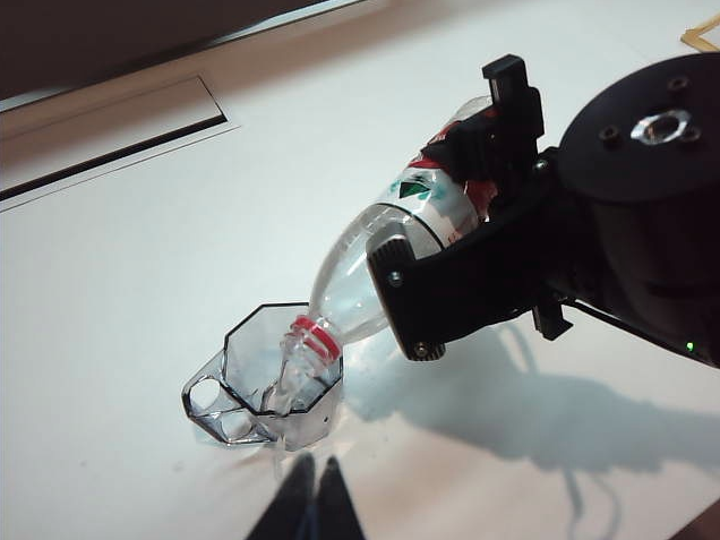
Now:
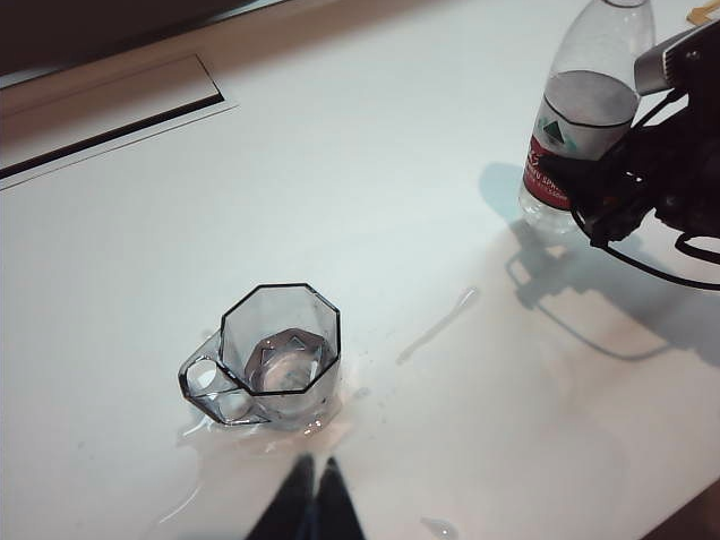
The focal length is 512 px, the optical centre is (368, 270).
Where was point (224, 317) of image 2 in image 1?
[228, 336]
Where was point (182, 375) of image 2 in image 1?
[186, 394]
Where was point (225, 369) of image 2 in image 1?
[228, 388]
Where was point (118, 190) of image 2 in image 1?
[122, 210]
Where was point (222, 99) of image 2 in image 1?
[225, 119]
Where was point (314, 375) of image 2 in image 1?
[317, 394]
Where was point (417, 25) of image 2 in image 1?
[416, 47]
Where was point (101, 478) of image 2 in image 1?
[103, 498]
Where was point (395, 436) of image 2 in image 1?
[397, 455]
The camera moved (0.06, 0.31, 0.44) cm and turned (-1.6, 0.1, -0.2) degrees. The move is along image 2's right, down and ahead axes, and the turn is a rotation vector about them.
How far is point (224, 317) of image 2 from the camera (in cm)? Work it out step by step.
In image 1: (228, 336)
Lens distortion: small
With the camera's turn undone = (228, 336) rotated by (1.6, -0.1, 0.2) degrees = (227, 321)
Parallax in y = 321 - 317 = 4 px, too small to triangulate
Estimated depth ≈ 33.1 cm
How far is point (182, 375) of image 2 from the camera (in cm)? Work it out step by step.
In image 1: (186, 394)
Lens distortion: small
With the camera's turn undone = (186, 394) rotated by (1.6, -0.1, 0.2) degrees = (186, 378)
Parallax in x = 186 - 182 = 4 px, too small to triangulate
Estimated depth ≈ 32.6 cm
